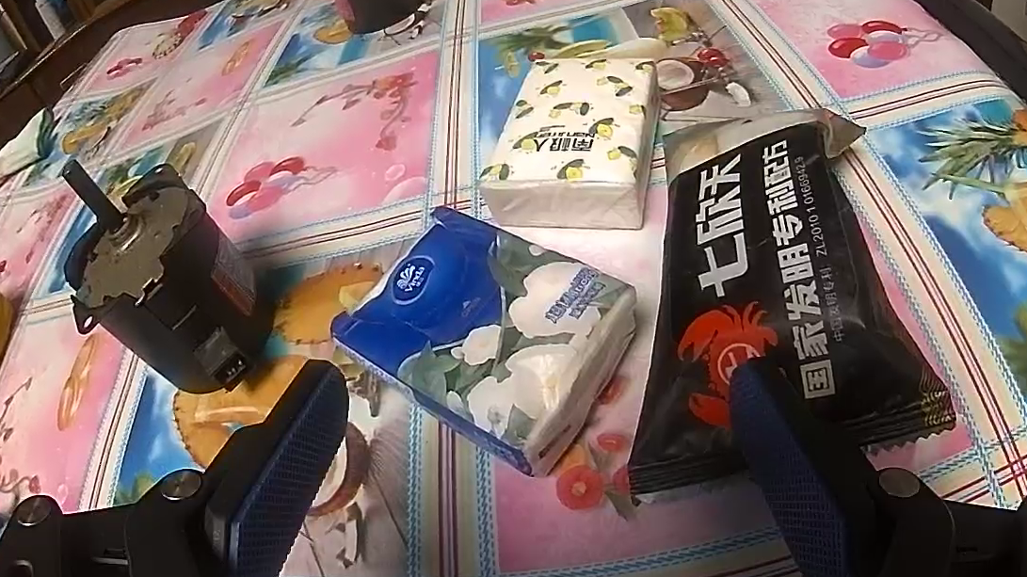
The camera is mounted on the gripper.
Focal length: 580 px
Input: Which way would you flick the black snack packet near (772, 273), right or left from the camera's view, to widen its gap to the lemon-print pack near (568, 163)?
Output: Right
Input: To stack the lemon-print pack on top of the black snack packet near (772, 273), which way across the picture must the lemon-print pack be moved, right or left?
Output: Right
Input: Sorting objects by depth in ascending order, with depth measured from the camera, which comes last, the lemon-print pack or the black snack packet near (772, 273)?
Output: The lemon-print pack
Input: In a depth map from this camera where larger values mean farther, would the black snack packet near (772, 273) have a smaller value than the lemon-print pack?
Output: Yes
